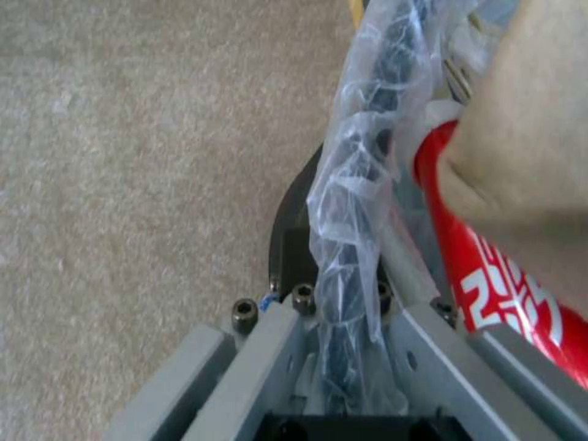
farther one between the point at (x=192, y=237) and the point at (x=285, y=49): point at (x=285, y=49)
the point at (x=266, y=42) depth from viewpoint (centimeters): 45
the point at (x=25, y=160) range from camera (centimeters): 35
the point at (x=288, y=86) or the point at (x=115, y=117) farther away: point at (x=288, y=86)
